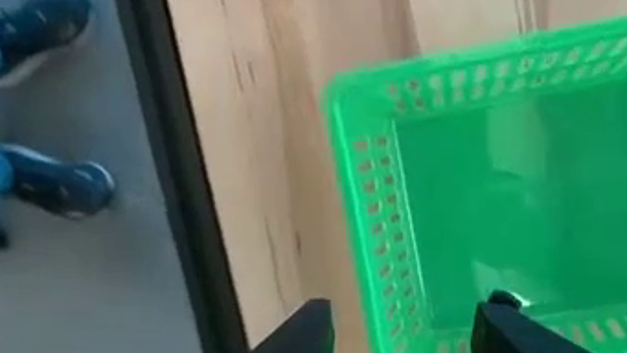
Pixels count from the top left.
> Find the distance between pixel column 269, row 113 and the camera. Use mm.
It's about 242 mm away.
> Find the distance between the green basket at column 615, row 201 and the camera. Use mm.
Looks like 216 mm.
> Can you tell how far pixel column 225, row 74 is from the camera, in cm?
Approximately 24.5 cm.
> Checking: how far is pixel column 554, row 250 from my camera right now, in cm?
22.1 cm or so.
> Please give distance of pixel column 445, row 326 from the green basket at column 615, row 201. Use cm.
That's roughly 8.0 cm.
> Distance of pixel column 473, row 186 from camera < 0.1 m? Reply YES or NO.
NO
